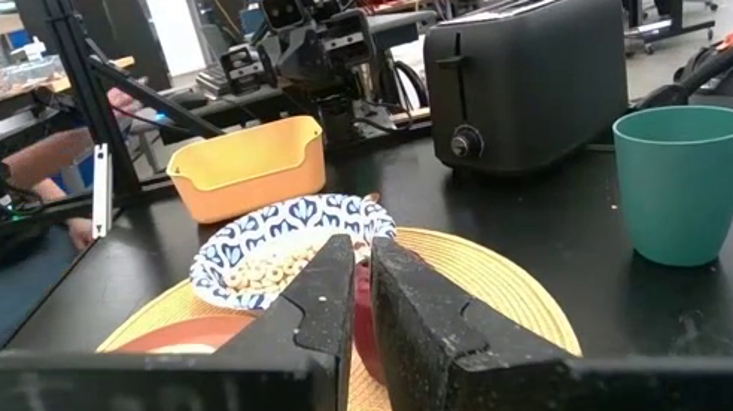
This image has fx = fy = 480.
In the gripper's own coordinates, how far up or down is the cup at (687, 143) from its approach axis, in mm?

33mm down

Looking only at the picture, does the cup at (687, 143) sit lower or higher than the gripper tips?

higher

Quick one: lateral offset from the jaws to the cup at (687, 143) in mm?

223mm to the right

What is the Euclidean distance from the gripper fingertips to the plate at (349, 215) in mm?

371mm

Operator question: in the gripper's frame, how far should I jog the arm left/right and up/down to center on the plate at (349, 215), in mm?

19mm to the right / 151mm down

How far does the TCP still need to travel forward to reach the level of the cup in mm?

196mm

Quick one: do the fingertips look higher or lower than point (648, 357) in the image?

higher

